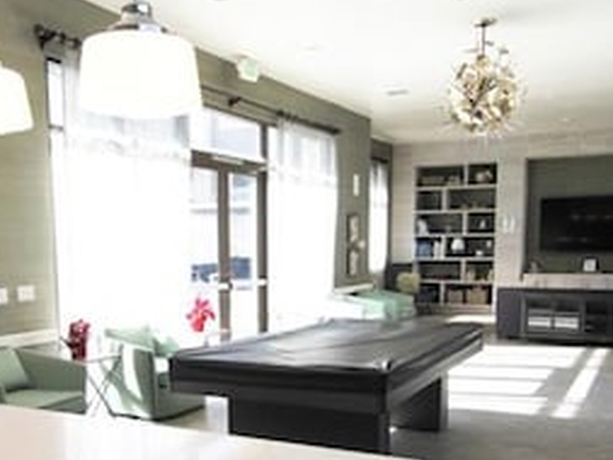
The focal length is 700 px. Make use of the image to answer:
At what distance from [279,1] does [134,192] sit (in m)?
1.81

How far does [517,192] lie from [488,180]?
0.71 meters

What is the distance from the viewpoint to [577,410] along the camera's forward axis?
19.1 ft

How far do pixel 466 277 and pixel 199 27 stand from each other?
7.69 meters

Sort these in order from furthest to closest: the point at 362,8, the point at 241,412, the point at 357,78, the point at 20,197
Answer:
the point at 357,78, the point at 362,8, the point at 20,197, the point at 241,412

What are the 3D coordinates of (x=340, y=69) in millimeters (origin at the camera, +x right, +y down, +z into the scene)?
(337, -1618, 7577)

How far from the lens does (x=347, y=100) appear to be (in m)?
9.23

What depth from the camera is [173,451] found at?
1863 mm

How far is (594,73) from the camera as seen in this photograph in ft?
25.7

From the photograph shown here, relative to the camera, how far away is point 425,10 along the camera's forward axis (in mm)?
5706

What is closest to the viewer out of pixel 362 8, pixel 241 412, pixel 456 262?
pixel 241 412

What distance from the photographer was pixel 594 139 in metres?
11.4

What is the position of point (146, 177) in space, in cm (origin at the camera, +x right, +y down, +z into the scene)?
(-130, -40, 577)

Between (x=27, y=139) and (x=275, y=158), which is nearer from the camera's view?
(x=27, y=139)

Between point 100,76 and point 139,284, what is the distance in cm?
425

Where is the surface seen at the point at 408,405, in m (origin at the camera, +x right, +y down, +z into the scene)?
(0.75, 1.31, 5.10)

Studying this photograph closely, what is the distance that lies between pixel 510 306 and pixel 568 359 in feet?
6.28

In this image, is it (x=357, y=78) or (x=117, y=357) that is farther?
(x=357, y=78)

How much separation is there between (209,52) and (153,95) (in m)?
5.33

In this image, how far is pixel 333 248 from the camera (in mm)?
9176

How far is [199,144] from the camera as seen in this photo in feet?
22.7

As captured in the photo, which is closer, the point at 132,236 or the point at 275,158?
the point at 132,236

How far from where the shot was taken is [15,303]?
186 inches
